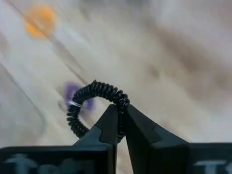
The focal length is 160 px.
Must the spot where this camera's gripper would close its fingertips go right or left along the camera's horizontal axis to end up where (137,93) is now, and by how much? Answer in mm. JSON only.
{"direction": "right", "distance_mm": 25}

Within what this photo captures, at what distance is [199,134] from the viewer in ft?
0.68

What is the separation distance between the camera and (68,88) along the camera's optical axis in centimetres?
25.4

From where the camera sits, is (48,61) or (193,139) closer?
(193,139)

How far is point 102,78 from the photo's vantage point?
240 millimetres

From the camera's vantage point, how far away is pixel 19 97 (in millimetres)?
279

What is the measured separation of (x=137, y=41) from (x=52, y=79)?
5.93 inches

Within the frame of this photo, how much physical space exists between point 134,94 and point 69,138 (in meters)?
0.13

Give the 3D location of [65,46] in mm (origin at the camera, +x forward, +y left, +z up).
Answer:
(257, 84, 66)

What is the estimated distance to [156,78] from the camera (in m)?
0.22

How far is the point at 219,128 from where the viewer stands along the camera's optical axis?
20.2 centimetres

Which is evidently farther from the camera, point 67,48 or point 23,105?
point 23,105

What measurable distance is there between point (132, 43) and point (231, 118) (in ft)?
0.52

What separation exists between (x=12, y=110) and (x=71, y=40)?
0.566 ft

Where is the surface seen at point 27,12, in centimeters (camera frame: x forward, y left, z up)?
(27.6, 16.1, 13.6)

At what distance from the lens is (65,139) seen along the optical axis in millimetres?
255

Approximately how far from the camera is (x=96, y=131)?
6.7 cm

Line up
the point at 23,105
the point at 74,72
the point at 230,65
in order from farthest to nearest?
1. the point at 23,105
2. the point at 74,72
3. the point at 230,65

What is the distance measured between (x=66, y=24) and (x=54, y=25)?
0.074 feet

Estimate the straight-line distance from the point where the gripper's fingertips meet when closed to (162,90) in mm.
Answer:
125

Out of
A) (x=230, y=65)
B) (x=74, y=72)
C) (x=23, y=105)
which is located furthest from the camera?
(x=23, y=105)

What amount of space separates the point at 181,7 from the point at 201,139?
0.18m

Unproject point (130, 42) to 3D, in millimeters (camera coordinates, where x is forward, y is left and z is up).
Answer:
(231, -20, 65)

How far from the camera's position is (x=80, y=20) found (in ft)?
0.82

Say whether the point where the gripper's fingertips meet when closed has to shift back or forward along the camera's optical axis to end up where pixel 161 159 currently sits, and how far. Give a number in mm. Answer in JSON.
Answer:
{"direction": "back", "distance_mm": 58}

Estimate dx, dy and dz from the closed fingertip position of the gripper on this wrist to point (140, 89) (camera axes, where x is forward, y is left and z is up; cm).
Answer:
(11.7, -2.9, 1.5)

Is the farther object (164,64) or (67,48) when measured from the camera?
(67,48)
